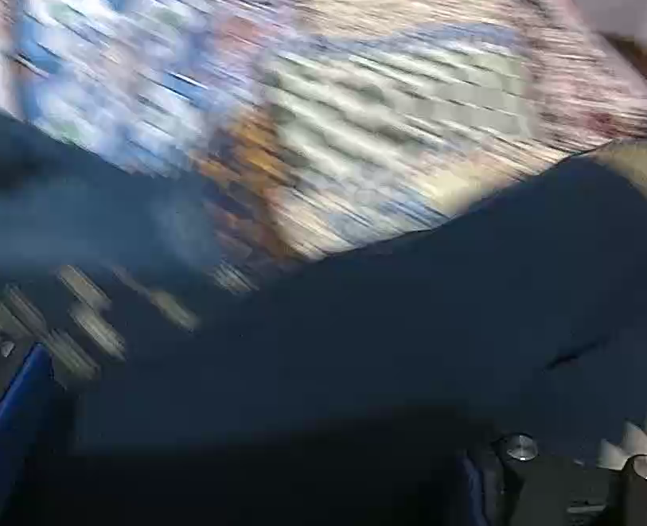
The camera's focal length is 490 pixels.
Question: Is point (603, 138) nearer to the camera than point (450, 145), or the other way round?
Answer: Point (450, 145)

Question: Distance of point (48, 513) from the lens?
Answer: Approx. 0.085 metres

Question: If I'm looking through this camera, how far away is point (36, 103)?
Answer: Approx. 0.232 metres

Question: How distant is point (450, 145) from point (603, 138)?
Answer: Approx. 0.204 metres

